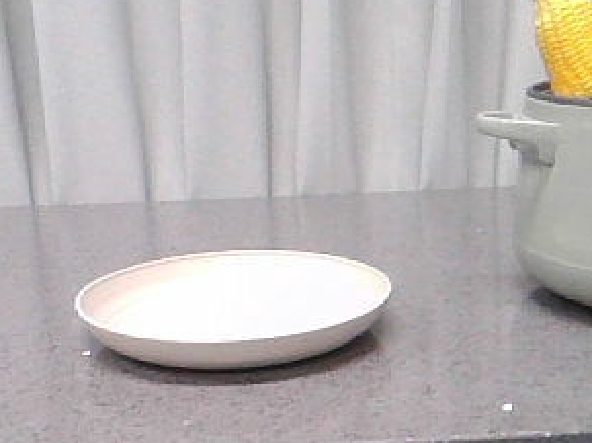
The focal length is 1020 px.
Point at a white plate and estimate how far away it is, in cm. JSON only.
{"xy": [220, 310], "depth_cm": 67.0}
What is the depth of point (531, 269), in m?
0.670
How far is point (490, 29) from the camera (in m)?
1.058
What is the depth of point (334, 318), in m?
0.643
